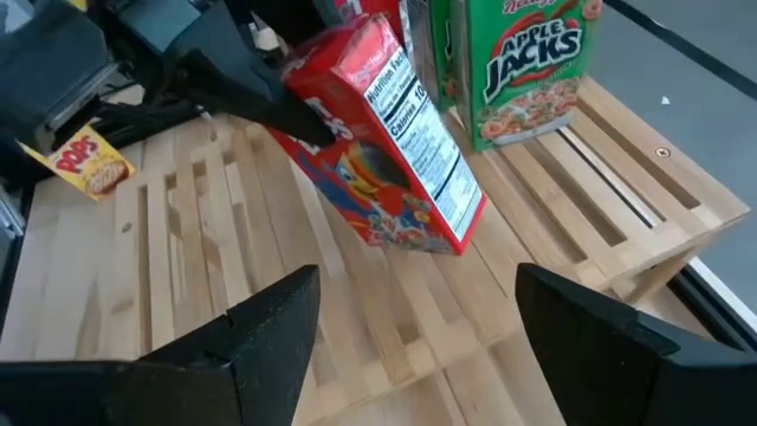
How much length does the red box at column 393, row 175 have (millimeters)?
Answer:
It's 120 mm long.
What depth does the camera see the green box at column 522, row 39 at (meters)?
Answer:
It's roughly 0.211 m from the lens.
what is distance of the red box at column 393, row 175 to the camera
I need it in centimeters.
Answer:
The camera is 17.6 cm from the red box at column 393, row 175.
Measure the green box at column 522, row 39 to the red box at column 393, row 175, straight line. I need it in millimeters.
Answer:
Around 112 mm, point to point.
